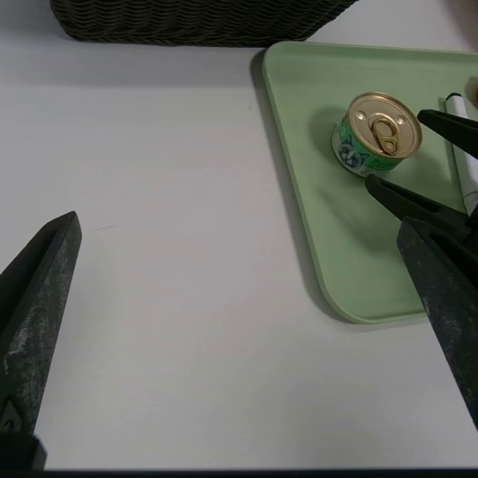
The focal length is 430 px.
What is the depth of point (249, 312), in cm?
29.7
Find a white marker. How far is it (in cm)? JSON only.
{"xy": [469, 166], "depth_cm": 38.2}
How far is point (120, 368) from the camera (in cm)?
26.4
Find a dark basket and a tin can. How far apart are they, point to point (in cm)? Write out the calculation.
Dark basket: at (168, 22), depth ≈ 35.1 cm
Tin can: at (378, 137), depth ≈ 34.0 cm
Difference in the image plane ≈ 19.4 cm
Depth difference = 35.1 - 34.0 = 1.1 cm
Total distance = √(difference in the image plane² + depth difference²) = √(19.4² + 1.1²) = 19.4 cm
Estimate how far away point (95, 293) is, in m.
0.279
